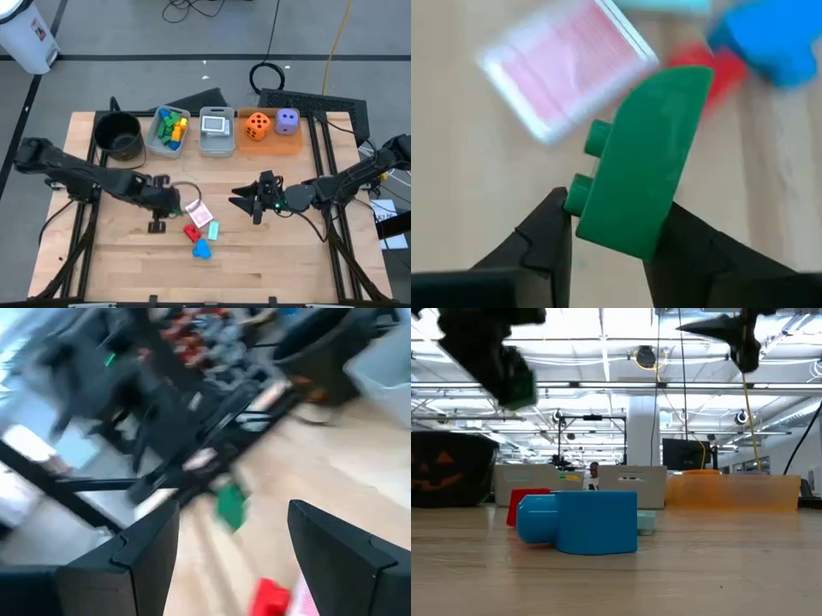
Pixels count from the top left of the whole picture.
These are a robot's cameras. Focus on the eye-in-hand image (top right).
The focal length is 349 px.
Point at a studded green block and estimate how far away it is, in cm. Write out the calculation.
Position in the image: (640, 174)
Edges: (604, 245), (662, 71)
Apparent size = sqrt((662 - 604)**2 + (245 - 71)**2) = 183 px
Physical size ~ 4.3 cm
Depth = focal length * physical size / apparent size = 349 * 4.3 / 183 = 8.2 cm
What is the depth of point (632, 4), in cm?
22.9
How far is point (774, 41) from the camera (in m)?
0.20
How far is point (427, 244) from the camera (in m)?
0.22
